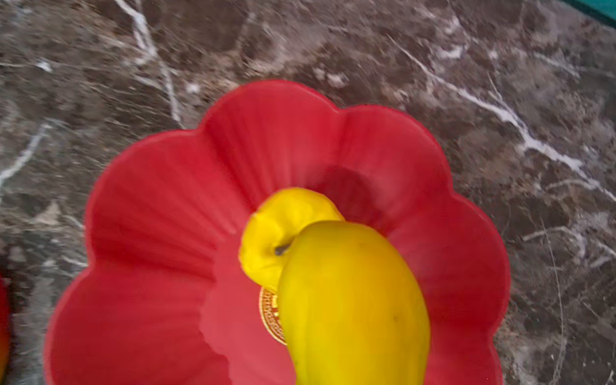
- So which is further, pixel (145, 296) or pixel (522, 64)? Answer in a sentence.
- Of the two, pixel (145, 296) and pixel (522, 64), the farther is pixel (522, 64).
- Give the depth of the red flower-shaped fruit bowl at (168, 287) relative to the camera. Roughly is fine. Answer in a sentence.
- The depth of the red flower-shaped fruit bowl at (168, 287) is 220 millimeters.
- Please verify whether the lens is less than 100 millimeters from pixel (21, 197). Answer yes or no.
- no
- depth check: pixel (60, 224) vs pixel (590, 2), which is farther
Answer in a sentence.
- Depth comparison of pixel (60, 224) and pixel (590, 2): the farther is pixel (590, 2).
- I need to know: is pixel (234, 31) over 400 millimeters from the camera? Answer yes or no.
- no
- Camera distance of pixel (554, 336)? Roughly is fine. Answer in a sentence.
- The estimated depth of pixel (554, 336) from the camera is 230 millimeters.
